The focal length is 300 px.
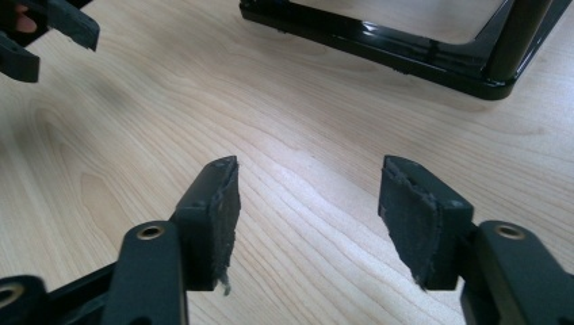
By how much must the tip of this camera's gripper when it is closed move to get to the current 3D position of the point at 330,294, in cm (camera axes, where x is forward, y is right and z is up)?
(4.7, 1.6, -6.6)

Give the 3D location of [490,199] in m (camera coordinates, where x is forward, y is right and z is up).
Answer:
(0.164, 0.115, -0.021)

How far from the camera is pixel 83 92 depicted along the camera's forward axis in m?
0.33

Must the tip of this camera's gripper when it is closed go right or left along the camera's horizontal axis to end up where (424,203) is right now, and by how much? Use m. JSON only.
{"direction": "right", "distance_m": 0.026}

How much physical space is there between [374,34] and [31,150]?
0.35 metres

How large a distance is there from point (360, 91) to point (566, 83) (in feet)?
0.43

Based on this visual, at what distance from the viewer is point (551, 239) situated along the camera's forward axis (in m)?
0.15

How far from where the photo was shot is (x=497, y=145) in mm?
180

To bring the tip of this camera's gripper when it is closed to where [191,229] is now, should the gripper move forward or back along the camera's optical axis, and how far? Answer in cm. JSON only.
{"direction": "back", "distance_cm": 4.3}

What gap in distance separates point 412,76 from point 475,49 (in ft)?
0.14

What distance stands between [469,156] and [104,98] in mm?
340

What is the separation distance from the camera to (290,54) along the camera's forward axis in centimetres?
27.3

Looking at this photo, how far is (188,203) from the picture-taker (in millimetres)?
69

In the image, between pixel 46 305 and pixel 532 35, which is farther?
pixel 532 35

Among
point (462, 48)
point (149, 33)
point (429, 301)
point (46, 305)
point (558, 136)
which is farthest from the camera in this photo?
point (149, 33)

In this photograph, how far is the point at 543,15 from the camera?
6.13 inches

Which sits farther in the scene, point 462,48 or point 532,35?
point 462,48

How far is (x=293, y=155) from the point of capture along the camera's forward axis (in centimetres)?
21.3

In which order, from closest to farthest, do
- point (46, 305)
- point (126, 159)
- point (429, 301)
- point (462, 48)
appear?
point (46, 305)
point (429, 301)
point (462, 48)
point (126, 159)

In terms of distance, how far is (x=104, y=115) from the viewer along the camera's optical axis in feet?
0.97

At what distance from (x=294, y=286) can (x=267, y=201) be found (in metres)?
0.06

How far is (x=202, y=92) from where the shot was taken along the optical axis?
0.906 feet

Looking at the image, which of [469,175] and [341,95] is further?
[341,95]

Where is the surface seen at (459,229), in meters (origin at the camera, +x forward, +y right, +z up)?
(0.069, 0.041, -0.016)

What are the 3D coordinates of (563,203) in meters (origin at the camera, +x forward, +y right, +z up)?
(0.154, 0.147, -0.022)

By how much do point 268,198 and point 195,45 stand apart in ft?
0.70

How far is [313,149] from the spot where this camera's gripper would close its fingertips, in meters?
0.10
